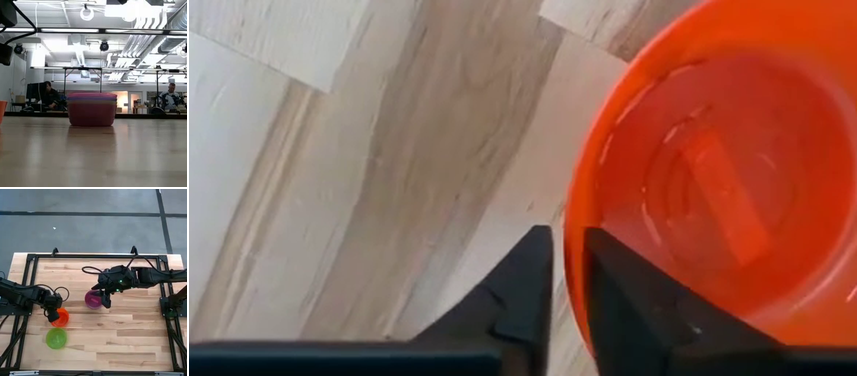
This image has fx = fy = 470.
The direct distance between the orange bowl located at 748,151 and point 628,274 works out to 3 inches.
From the lens, the orange bowl located at 748,151 is about 5 inches away.
The distance between the lens and point 686,72 is 5 inches.
In this image, the depth of point 278,225 is roughly 6 inches.
The camera is separated from point 264,287 by 6 inches.
Straight-line distance, point 264,287 to point 230,10: 3 inches.
distance from point 771,40 to point 418,155 is roughly 4 inches
Looking through the camera, point 771,40 is about 5 inches away.
